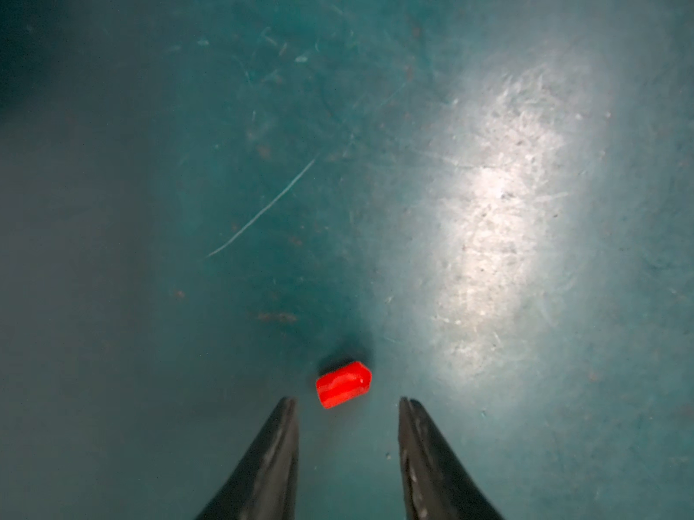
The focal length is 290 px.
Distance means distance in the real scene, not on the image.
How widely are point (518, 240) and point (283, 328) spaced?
89 mm

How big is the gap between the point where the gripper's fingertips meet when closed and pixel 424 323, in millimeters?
39

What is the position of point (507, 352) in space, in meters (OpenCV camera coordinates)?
(0.062, 0.033, 0.112)

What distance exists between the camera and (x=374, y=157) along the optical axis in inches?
3.69

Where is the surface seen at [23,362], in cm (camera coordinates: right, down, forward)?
(-11.2, 3.3, 10.3)

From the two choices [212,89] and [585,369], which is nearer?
[212,89]

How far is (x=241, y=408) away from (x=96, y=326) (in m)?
0.056

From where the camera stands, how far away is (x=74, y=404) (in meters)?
0.107

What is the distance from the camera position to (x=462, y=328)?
0.108 m

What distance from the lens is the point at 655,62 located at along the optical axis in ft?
0.299

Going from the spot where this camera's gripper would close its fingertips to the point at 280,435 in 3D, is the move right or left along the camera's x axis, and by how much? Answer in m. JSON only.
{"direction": "left", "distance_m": 0.019}

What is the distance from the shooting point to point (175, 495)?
0.387 feet

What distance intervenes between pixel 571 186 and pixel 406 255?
0.062 metres

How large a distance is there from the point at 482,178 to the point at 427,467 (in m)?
0.081

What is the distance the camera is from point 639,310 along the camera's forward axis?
111 millimetres

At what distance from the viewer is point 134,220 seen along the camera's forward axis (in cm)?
9.5

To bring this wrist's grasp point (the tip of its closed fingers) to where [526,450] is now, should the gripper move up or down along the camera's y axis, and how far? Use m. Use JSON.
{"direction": "down", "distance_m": 0.027}

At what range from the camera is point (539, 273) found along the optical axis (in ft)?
0.345

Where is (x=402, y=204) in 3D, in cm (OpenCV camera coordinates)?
(1.9, -1.8, 9.7)

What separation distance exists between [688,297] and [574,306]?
0.153ft

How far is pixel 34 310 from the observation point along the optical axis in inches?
3.91

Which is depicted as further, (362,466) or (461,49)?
(362,466)

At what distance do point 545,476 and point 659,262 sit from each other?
0.094m

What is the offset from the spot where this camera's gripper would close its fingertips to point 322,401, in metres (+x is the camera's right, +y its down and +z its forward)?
(-0.011, -0.002, 0.008)
